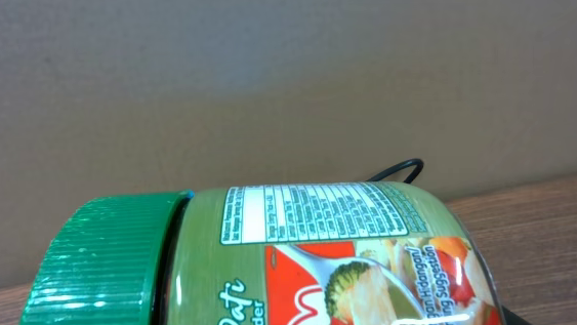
Work out which of the surface at x=318, y=308 and the surface at x=351, y=77 is closer to the camera.
A: the surface at x=318, y=308
B: the surface at x=351, y=77
A

What distance separates the surface at x=48, y=157 from the camera?
A: 0.222 m
B: 0.356 m
A

Is the camera closer to the surface at x=229, y=241 than to the surface at x=127, y=50?
A: No
B: Yes
B

What's the depth to the surface at x=429, y=4?
A: 0.384 m
B: 0.693 m
C: 0.212 m
D: 0.117 m
C

If I'm looking through this camera, how far away is the surface at x=275, y=161?
A: 0.136 m
B: 0.255 m
B

What is the true 3D distance from the surface at x=48, y=157 to the surface at x=429, y=4?
A: 0.129 m
B: 0.271 m
B

